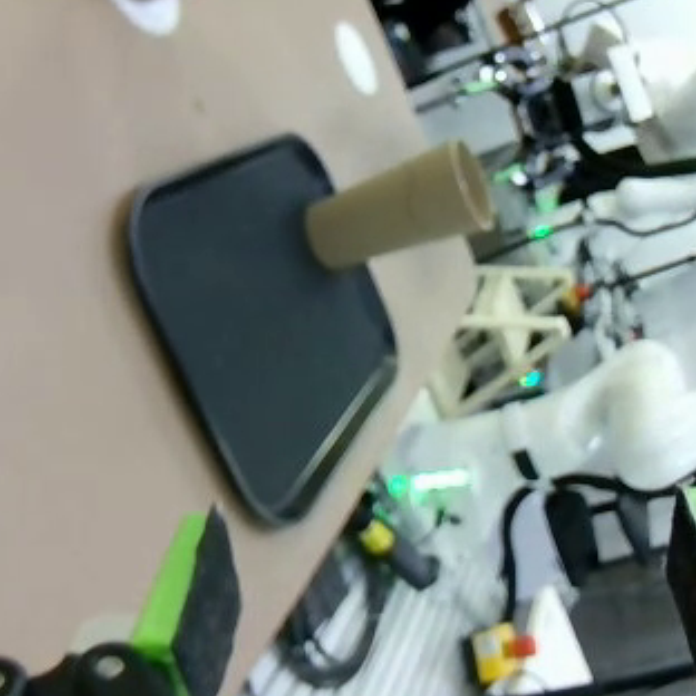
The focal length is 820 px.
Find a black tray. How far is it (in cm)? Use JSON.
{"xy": [277, 342], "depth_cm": 64.6}
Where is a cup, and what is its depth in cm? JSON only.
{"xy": [431, 197], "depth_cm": 69.8}
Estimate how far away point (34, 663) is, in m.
0.33
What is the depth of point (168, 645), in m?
0.10
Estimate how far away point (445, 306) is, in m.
1.04
